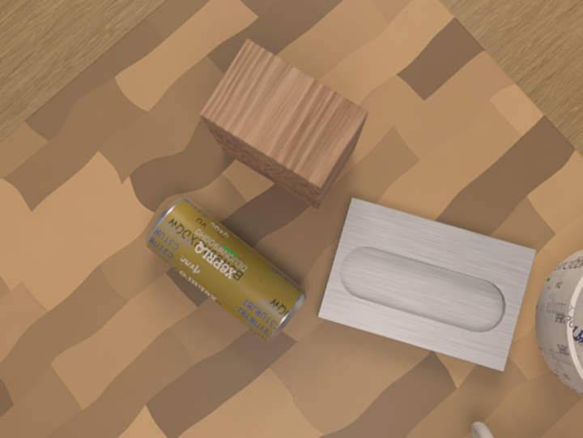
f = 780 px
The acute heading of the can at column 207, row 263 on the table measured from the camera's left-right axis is 38 degrees.
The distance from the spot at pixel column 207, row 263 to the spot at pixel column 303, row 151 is 14.8 cm.
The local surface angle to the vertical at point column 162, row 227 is 81 degrees.
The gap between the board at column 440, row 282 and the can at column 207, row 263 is 1.4 cm.
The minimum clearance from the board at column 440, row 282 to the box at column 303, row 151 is 1.9 cm.
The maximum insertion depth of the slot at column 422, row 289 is 1.0 cm.
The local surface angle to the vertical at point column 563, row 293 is 0 degrees.
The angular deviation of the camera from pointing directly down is 4 degrees.
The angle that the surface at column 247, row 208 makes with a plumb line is 90 degrees.
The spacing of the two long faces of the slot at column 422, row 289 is 4.4 cm.
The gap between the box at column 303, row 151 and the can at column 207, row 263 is 5.1 cm.
